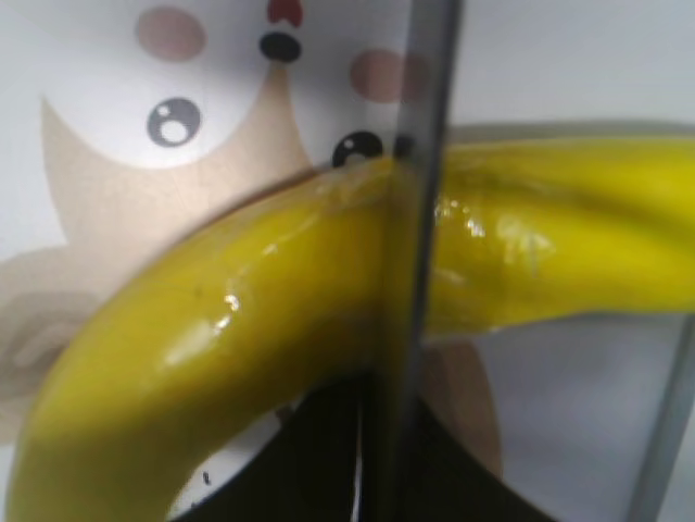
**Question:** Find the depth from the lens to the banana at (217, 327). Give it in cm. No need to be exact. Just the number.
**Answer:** 9

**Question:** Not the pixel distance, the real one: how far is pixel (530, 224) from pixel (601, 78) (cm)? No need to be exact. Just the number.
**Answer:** 5

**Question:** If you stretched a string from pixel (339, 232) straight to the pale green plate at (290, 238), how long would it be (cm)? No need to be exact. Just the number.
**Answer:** Not in view

